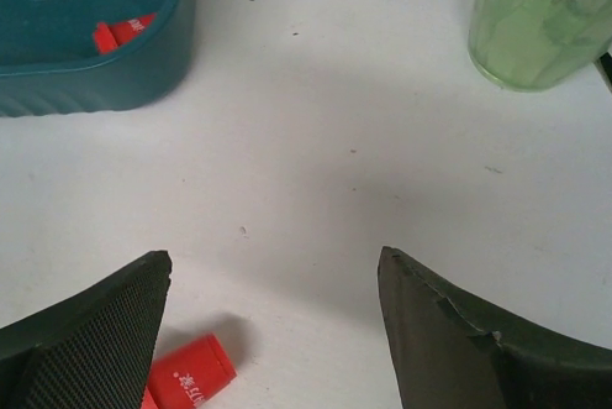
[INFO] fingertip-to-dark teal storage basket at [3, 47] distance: 10.2 inches
